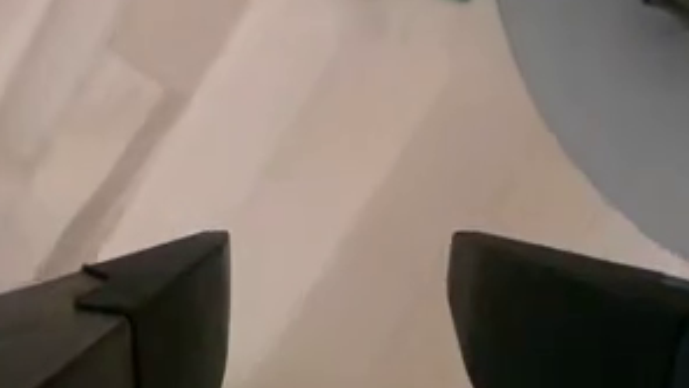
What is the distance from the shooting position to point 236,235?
0.33 m

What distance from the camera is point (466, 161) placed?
0.34 meters

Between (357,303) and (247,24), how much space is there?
0.13m

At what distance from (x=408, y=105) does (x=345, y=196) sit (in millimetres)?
48

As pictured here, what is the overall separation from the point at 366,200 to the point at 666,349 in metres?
0.27

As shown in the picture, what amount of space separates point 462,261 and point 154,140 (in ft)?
0.79

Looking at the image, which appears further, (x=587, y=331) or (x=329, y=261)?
(x=329, y=261)

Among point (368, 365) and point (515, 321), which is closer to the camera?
point (515, 321)

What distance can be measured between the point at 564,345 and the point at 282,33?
0.855 feet

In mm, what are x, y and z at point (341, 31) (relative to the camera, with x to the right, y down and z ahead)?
(-2, -71, 325)

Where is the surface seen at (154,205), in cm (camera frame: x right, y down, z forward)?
(-8.4, 0.5, 32.9)

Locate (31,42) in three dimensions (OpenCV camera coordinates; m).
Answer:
(-0.138, -0.066, 0.316)

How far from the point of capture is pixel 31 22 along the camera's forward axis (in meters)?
0.32

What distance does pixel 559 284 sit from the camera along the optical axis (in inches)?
3.27

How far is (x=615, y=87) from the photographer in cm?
33.4

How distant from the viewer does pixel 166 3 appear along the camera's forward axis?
0.32 meters

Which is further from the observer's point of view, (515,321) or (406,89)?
(406,89)

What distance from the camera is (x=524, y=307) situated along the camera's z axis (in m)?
0.09

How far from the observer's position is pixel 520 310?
0.302 ft

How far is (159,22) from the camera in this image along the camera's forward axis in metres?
0.32

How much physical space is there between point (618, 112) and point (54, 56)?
246 mm
